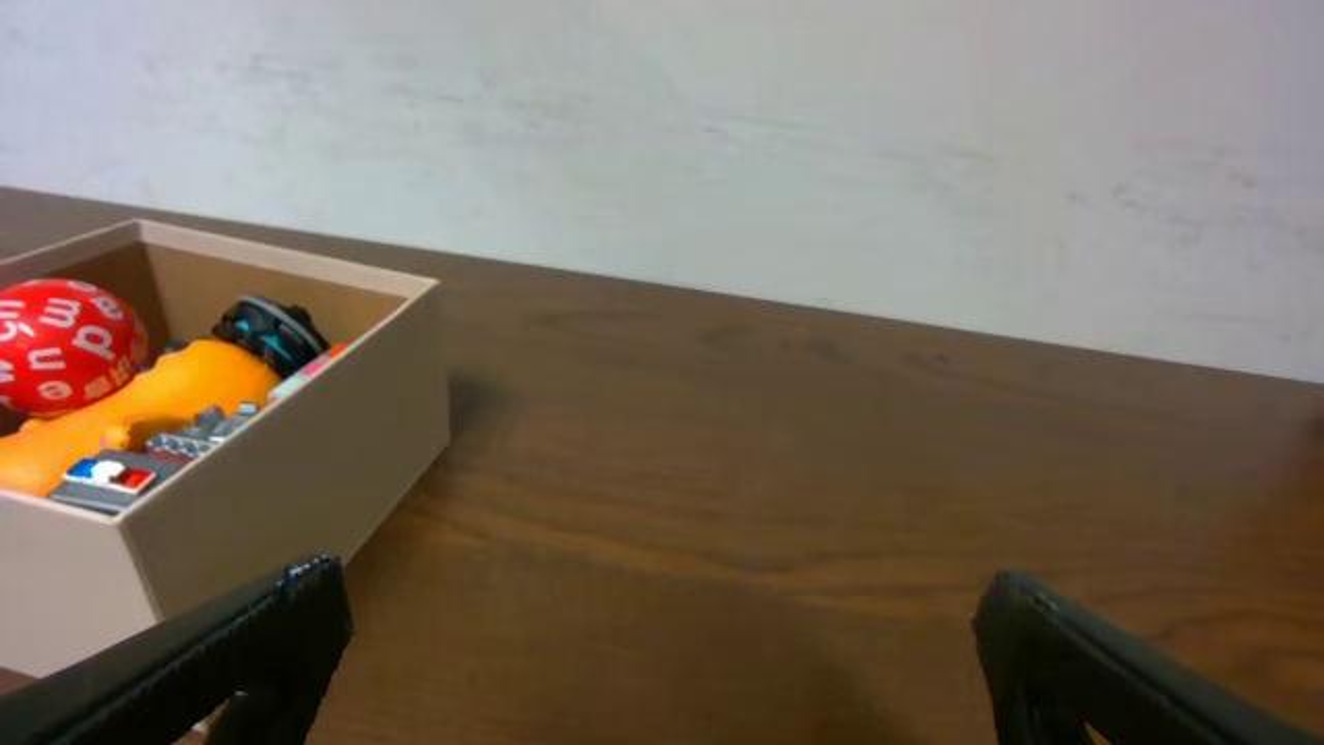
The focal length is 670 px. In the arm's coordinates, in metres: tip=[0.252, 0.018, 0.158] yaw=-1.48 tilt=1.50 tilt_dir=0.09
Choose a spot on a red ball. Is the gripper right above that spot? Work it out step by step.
Red ball: pixel (71, 330)
Where the gripper would land: below the image
Error right in the image ≈ -0.251 m
Error up in the image ≈ 0.190 m
Image right, in the arm's axes = (cos(yaw), sin(yaw)) = (cos(-1.48), sin(-1.48)) = (0.091, -0.996)
Image up, in the arm's axes = (-sin(yaw), cos(yaw)) = (0.996, 0.091)
Move = error right · image right + error up · image up = -0.251 · (0.091, -0.996) + 0.190 · (0.996, 0.091) = (0.166, 0.267) m
Target = tip + move = (0.252, 0.018) + (0.166, 0.267) = (0.418, 0.285) m
Distance to move = √(0.166² + 0.267²) = 0.314 m
Lined up (within 0.02 m)? 0.314 ≥ 0.02, so no
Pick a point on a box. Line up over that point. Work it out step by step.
Box: pixel (286, 495)
Where the gripper would land: below the image
Error right in the image ≈ -0.137 m
Error up in the image ≈ 0.131 m
Image right, in the arm's axes = (cos(yaw), sin(yaw)) = (cos(-1.48), sin(-1.48)) = (0.091, -0.996)
Image up, in the arm's axes = (-sin(yaw), cos(yaw)) = (0.996, 0.091)
Move = error right · image right + error up · image up = -0.137 · (0.091, -0.996) + 0.131 · (0.996, 0.091) = (0.118, 0.148) m
Target = tip + move = (0.252, 0.018) + (0.118, 0.148) = (0.370, 0.166) m
Distance to move = √(0.118² + 0.148²) = 0.189 m
Lined up already (within 0.02 m)? 0.189 ≥ 0.02, so no
